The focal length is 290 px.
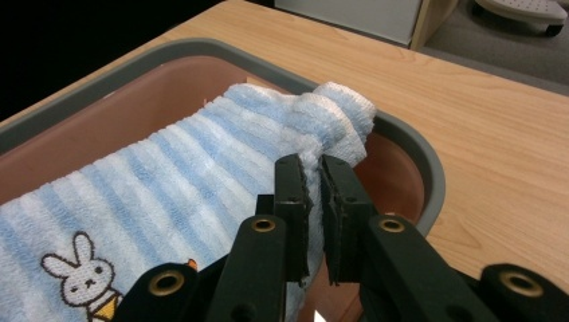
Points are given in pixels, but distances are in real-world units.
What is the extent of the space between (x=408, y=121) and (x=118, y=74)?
22.7cm

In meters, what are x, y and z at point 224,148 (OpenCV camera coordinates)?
(-0.032, -0.007, 0.158)

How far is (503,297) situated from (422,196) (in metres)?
0.075

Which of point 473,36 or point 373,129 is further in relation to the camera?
point 473,36

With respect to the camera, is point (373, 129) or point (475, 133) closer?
point (373, 129)

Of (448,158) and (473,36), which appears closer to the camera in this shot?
(448,158)

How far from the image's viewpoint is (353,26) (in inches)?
52.39

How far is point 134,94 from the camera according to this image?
19.3 centimetres

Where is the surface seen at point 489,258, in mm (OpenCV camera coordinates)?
(127, 61, 179)

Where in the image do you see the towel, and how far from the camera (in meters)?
[195,161], 0.151 meters

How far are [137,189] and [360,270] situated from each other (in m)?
0.104

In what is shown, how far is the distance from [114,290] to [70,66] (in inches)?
52.36

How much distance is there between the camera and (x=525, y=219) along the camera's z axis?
0.633 feet

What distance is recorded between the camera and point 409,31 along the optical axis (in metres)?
1.215

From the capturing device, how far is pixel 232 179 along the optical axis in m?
0.140

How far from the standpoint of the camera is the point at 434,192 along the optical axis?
110mm

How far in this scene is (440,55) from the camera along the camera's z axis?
1.293 metres

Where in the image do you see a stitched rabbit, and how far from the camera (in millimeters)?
(83, 269), 102 millimeters

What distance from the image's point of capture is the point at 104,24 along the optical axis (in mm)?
1122
